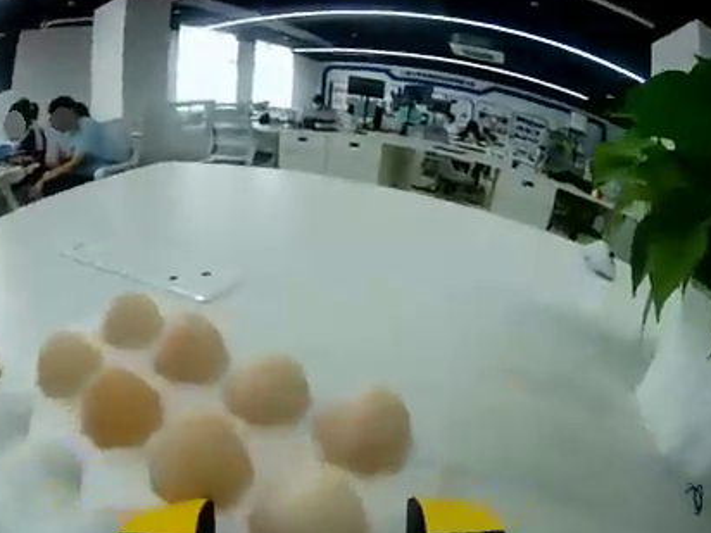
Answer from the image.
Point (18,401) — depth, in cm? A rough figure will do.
Point (18,401) lies at roughly 12 centimetres from the camera.
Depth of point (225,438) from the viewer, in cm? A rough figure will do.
Along the camera's viewing axis, point (225,438) is 12 centimetres out.
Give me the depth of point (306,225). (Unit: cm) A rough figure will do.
Measured from the camera, point (306,225) is 51 centimetres away.
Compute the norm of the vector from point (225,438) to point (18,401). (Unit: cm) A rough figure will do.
From point (225,438) to point (18,401) it is 13 centimetres.
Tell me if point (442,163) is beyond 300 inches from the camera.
no
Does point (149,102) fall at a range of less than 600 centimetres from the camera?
yes
